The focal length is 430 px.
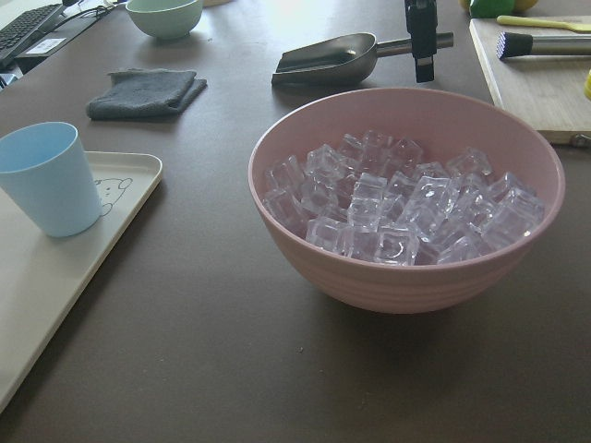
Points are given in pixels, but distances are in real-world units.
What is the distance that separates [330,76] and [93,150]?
0.31 meters

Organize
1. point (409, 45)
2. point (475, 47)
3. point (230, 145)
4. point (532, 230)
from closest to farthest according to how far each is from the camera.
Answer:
point (532, 230)
point (230, 145)
point (409, 45)
point (475, 47)

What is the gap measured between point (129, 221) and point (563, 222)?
0.38m

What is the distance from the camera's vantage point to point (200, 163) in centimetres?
47.1

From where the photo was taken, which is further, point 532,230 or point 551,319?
point 551,319

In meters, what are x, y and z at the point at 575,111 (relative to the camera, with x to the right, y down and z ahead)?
(0.296, -0.120, 0.452)

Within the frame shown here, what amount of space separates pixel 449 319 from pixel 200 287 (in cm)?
19.0

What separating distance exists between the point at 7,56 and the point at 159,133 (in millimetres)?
690

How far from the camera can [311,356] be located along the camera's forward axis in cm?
29.2

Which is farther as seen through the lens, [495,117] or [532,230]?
[495,117]

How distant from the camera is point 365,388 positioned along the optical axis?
0.27m

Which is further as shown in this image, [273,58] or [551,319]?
[273,58]

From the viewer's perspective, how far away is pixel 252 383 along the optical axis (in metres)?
0.28

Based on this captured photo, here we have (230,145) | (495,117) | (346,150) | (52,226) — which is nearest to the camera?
(495,117)

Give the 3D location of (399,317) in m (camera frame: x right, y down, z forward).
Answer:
(0.074, 0.067, 0.309)

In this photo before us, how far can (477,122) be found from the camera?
33.1 cm

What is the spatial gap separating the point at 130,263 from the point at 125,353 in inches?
3.51

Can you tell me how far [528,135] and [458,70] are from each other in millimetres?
328

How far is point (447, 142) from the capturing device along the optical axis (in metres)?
0.35

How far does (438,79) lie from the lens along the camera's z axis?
1.858 ft

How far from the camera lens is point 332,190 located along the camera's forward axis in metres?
0.31

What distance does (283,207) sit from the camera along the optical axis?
0.995ft

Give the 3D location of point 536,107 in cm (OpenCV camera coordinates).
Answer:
(26.0, -12.6, 46.4)
